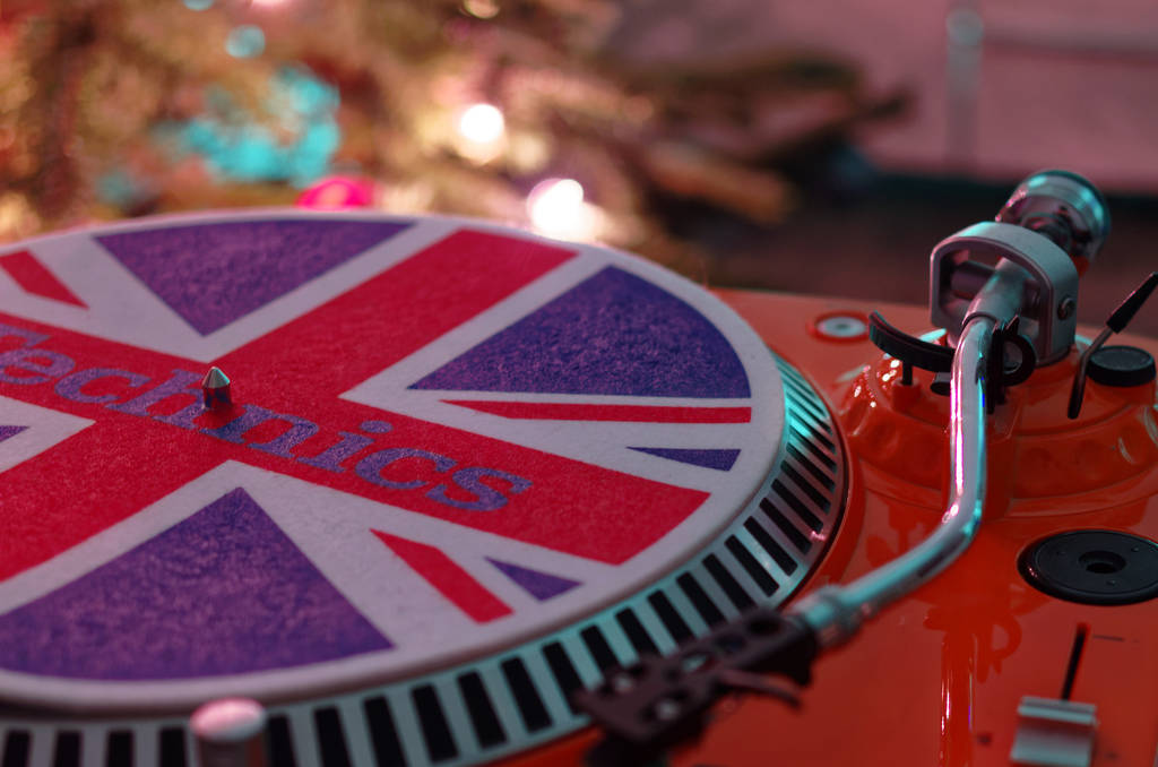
Q1. How far off is the curved silver tonearm at (973, 320) from the spot at pixel (624, 441) in inches?
A1. 3.7 inches.

Q2. Length of the straight line joining the spot at pixel (1018, 537) and the spot at pixel (897, 472) in inches?
A2. 1.5 inches.

Q3. does the camera sit more than 10 inches from the curved silver tonearm at (973, 320)
A3. Yep.

Q4. how far away is the spot at pixel (897, 472) from the camera in this shot
Report lengths in inches.
A4. 19.6 inches.

Q5. The spot at pixel (1018, 537) is how far from the camera in inches?
A5. 18.8 inches.

